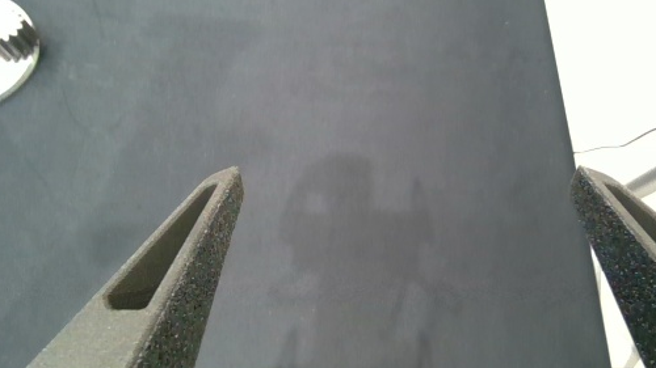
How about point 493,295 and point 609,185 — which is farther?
point 493,295

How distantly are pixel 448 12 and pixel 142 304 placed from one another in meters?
0.484

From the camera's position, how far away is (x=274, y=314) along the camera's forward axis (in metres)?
0.350

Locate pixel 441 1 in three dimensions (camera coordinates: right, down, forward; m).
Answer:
(0.132, -0.210, 0.487)

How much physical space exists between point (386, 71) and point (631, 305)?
0.387m

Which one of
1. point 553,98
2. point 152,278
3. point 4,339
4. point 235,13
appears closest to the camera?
point 152,278

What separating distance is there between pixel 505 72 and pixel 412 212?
19.8 centimetres

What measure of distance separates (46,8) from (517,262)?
0.529 m

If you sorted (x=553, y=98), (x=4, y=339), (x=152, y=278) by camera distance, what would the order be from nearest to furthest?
1. (x=152, y=278)
2. (x=4, y=339)
3. (x=553, y=98)

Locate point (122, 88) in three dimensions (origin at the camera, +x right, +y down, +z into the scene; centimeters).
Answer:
(-19.5, -9.1, 43.0)

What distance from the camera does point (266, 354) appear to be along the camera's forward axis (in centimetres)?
33.8

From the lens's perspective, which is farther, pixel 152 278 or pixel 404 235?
pixel 404 235

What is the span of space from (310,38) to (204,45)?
10.9cm

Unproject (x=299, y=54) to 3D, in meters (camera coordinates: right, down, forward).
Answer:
(-0.028, -0.135, 0.452)

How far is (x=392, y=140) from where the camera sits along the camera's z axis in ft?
1.361

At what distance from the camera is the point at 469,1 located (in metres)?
0.489

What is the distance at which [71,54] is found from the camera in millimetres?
445

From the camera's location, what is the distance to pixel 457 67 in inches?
17.77

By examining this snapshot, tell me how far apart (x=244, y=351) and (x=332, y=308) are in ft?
0.251

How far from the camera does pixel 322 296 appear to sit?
35.6 centimetres

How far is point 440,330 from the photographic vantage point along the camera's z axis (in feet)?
1.134

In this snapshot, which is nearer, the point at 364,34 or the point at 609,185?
the point at 609,185

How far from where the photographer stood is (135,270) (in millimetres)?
89
